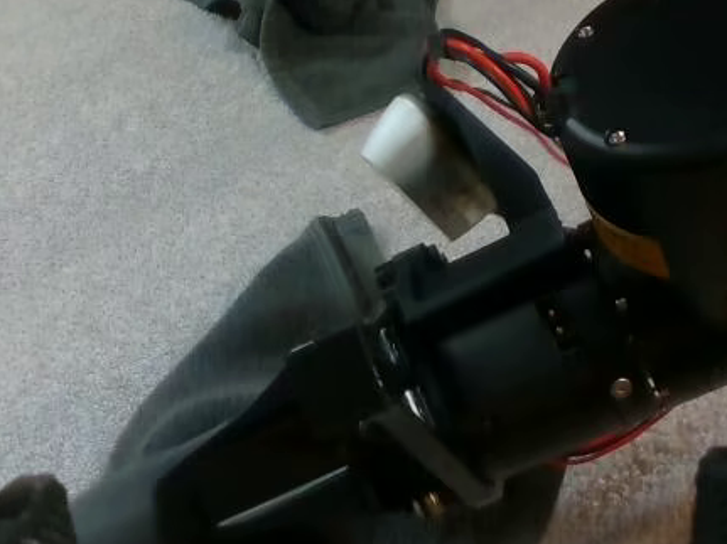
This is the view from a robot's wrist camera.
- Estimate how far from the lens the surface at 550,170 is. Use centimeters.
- about 57.3 cm
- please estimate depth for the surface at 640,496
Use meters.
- about 0.446 m
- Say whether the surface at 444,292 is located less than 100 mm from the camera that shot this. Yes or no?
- no
